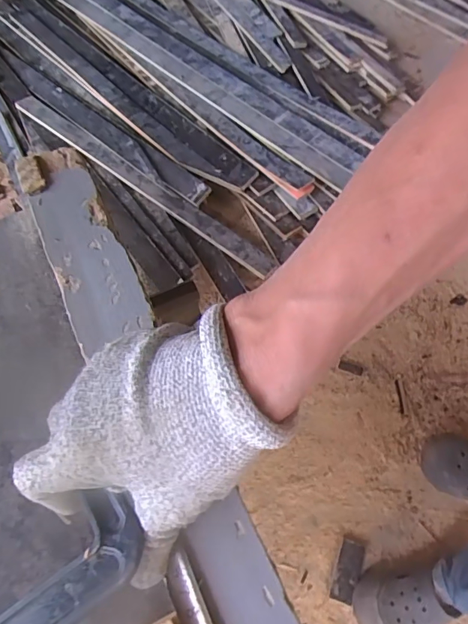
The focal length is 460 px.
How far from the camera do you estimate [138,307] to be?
0.325 meters

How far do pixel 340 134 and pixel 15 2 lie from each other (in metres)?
1.148

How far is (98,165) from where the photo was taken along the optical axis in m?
1.260

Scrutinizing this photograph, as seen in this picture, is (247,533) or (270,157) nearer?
(247,533)

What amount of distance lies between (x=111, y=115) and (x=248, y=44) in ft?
1.897

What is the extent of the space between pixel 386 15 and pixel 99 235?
2.055m

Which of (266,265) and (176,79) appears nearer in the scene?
(266,265)

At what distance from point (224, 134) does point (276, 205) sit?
0.893ft

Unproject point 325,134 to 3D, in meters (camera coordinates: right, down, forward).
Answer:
(0.263, -0.510, 1.316)

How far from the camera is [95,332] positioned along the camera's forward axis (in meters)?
0.315

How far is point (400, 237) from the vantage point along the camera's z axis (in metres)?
0.180

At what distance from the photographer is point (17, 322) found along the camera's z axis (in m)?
0.382

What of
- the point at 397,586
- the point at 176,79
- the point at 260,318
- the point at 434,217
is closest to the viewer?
the point at 434,217

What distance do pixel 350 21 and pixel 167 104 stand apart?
2.985ft

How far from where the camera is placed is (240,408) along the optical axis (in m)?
0.187

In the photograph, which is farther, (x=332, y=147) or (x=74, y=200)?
(x=332, y=147)

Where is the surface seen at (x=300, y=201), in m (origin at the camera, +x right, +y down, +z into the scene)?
(0.180, -0.297, 1.227)

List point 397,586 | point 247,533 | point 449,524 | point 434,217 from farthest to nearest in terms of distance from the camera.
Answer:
point 449,524, point 397,586, point 247,533, point 434,217

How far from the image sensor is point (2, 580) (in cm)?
29.9

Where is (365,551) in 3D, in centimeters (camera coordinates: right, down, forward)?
(28.2, 51.5, 98.2)

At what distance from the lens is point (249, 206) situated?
1.277 meters

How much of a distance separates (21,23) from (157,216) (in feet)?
2.716

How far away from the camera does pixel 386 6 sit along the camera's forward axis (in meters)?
1.905
